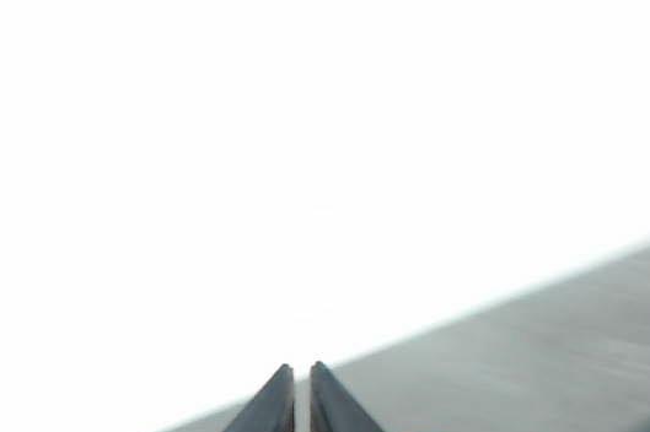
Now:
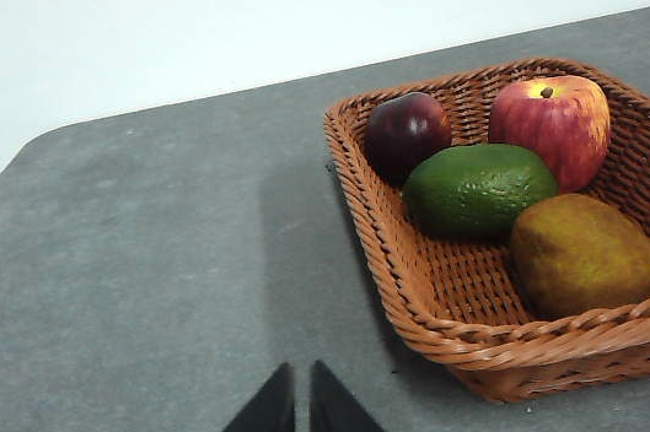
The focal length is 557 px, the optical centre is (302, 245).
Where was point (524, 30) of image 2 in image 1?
[393, 340]
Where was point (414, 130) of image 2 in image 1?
out of view
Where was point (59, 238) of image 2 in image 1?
out of view
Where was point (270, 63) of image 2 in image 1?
[188, 403]
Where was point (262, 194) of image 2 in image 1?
out of view
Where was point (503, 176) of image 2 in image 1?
out of view
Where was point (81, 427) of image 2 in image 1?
out of view
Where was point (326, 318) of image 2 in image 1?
out of view
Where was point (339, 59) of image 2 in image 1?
[248, 388]
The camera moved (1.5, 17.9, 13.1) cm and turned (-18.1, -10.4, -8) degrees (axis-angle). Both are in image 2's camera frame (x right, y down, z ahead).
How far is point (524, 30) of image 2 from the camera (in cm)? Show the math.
Match in image 1: (393, 340)
Lens distortion: small
With the camera's turn undone = (393, 340) rotated by (18.1, 10.4, 8) degrees = (498, 183)
Shift in y = 183 − 30 = 153 px
Pixels from centre = 183 − 245 = -62 px
Depth = (focal length × move down − pixels from centre × move ahead) / shift = (557 × 17.9 − (-62) × 13.1) / 153 = (9970.3 − (-812.2)) / 153 = 10782.5 / 153 = 70.5 cm
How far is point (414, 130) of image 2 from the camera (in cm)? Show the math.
Match in image 1: out of view, so can't triangulate
Depth by eye ≈ 37.8 cm
